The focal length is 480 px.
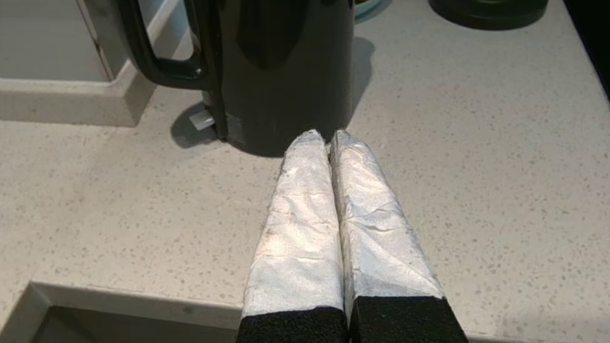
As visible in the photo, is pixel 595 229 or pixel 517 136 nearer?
pixel 595 229

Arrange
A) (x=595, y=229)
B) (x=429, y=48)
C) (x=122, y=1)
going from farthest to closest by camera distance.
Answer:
(x=429, y=48) > (x=595, y=229) > (x=122, y=1)

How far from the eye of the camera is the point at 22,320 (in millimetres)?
360

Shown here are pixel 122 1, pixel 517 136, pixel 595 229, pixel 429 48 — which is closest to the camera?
pixel 122 1

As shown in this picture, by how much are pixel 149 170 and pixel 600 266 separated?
378 millimetres

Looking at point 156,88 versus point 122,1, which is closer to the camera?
point 122,1

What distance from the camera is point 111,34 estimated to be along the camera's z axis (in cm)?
44.4

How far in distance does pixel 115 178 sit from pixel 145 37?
14.9 cm

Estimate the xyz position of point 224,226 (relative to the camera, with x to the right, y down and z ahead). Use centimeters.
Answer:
(-6.7, 4.6, 39.4)

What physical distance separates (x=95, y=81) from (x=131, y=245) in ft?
0.577

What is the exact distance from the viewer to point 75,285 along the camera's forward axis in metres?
0.363

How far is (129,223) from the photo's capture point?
399 millimetres

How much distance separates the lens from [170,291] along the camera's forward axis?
35.7cm

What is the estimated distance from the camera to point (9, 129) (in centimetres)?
47.8

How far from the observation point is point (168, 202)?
41.3cm

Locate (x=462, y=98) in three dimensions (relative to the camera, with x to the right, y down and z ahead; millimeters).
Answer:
(155, -72, 478)

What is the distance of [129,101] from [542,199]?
1.257 feet

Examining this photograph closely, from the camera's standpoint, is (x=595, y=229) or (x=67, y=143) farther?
(x=67, y=143)

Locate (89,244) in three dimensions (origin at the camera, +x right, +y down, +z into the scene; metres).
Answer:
(-0.179, 0.060, 0.388)

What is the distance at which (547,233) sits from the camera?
0.376 m

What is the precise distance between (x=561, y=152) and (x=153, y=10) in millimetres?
443

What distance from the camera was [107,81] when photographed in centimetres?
45.6

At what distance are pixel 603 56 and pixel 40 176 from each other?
0.578 metres
